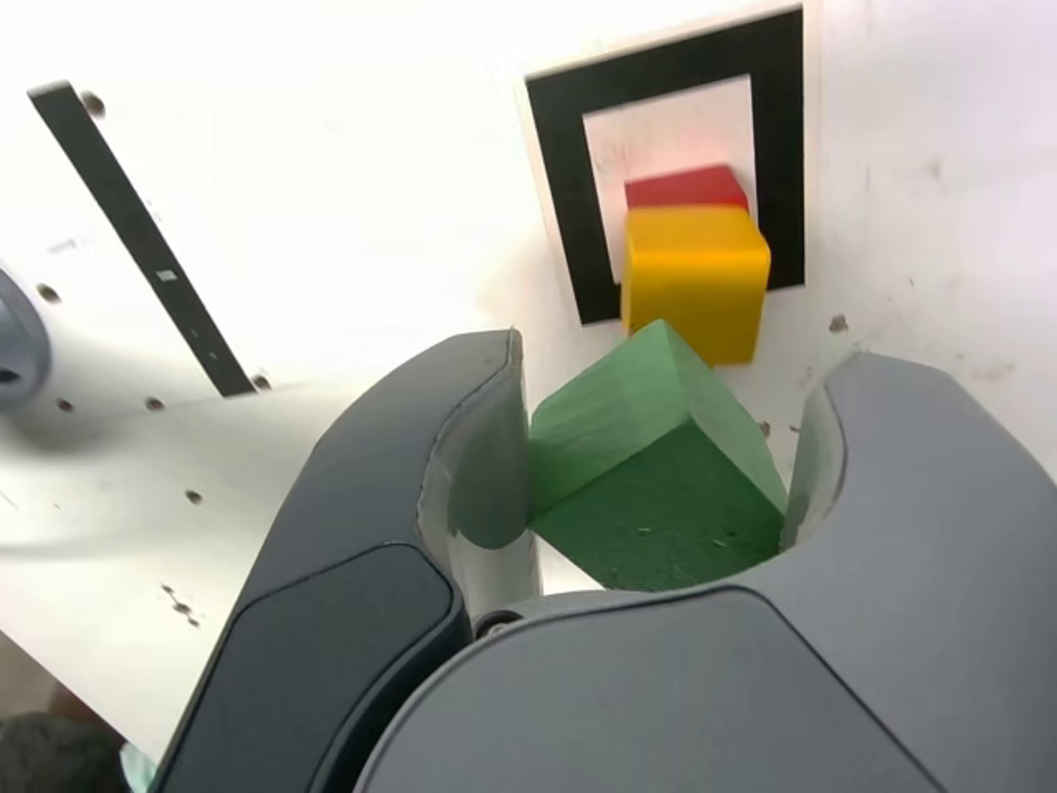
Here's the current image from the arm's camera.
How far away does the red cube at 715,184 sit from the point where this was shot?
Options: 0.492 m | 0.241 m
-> 0.241 m
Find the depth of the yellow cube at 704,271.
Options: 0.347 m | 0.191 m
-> 0.191 m
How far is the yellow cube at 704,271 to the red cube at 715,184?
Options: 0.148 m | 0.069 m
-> 0.069 m
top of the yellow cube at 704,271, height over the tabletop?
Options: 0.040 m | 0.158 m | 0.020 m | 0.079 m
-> 0.079 m
